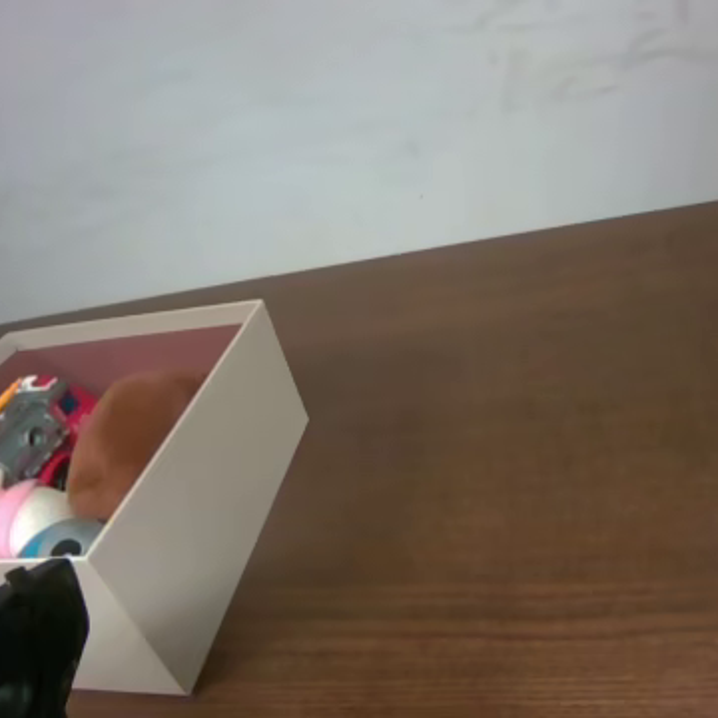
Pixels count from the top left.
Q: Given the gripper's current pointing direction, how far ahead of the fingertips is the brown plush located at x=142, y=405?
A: In the gripper's forward direction, the gap from the tips to the brown plush located at x=142, y=405 measures 21.7 cm.
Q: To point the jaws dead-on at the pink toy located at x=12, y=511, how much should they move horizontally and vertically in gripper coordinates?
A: To line the gripper up with the pink toy located at x=12, y=511 in its own frame, it should move 19.8 cm to the left and 13.9 cm down.
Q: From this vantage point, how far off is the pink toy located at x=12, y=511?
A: The pink toy located at x=12, y=511 sits 33.1 cm from the camera.
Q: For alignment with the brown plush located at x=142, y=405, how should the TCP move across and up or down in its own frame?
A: To line the gripper up with the brown plush located at x=142, y=405 in its own frame, it should move 13.1 cm to the left and 8.9 cm down.
